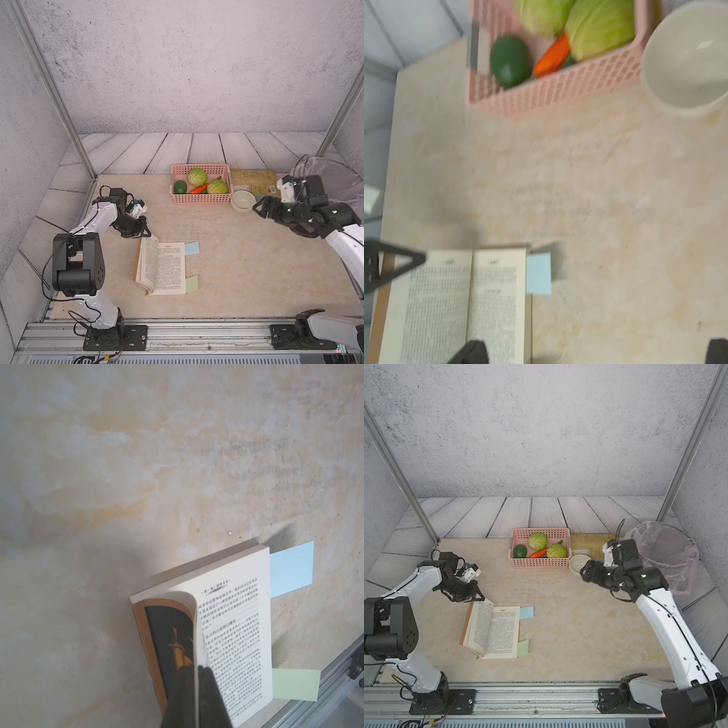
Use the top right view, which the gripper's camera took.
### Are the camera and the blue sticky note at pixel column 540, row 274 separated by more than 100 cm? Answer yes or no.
no

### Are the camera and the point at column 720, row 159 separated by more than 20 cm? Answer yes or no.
yes

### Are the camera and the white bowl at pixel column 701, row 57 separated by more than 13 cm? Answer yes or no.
yes

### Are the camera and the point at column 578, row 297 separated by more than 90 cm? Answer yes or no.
no

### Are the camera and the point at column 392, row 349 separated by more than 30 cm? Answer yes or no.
yes

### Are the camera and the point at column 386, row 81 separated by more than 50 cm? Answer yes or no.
yes

